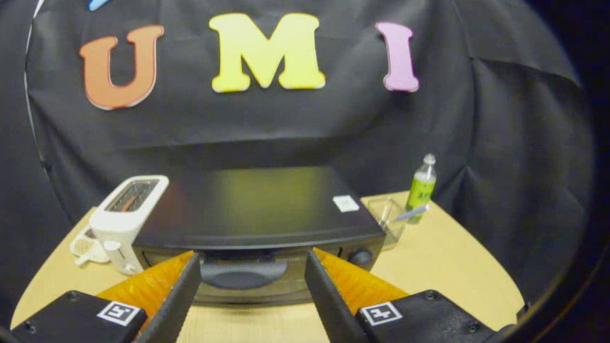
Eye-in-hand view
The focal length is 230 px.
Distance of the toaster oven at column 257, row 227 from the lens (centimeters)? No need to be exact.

Depth: 28 centimeters.

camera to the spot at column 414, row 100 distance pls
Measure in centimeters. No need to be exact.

Around 81 centimeters.

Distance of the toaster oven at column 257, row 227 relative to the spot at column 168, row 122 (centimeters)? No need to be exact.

It comes to 55 centimeters.

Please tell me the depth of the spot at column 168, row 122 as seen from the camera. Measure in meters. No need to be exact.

0.60 meters, roughly.

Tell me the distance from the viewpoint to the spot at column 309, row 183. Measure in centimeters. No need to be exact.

About 40 centimeters from the camera.

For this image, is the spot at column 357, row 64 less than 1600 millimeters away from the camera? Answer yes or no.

yes

